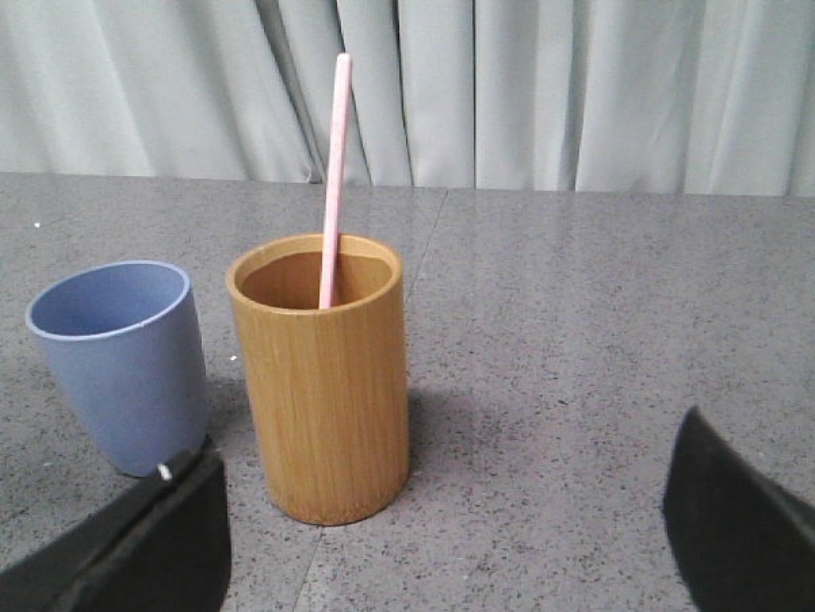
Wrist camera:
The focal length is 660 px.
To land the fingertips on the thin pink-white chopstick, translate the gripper 47mm to the left, 69mm up and 256mm forward.
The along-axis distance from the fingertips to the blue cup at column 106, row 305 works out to 252mm.
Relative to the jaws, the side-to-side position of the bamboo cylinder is 49mm to the left.
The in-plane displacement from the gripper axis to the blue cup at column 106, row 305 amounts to 185mm to the left and 58mm down.
